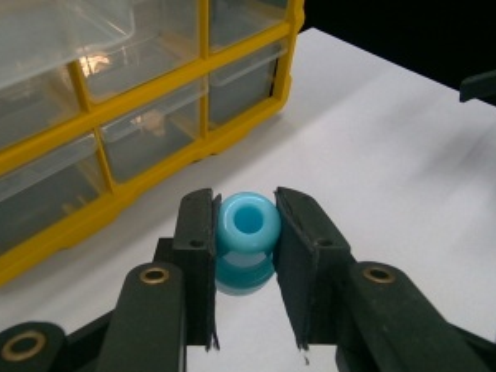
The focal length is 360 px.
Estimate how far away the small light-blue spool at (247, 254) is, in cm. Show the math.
Real span ≈ 2.8 cm
Opposite edges: (246, 294), (249, 193)
Span in pixels = sqrt((249 - 246)^2 + (294 - 193)^2) = 101 px
Distance = focal length * real span / span in pixels = 360 * 2.8 / 101 = 10.0 cm
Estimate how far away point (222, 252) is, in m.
0.10
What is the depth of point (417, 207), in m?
0.38
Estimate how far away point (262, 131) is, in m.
0.45
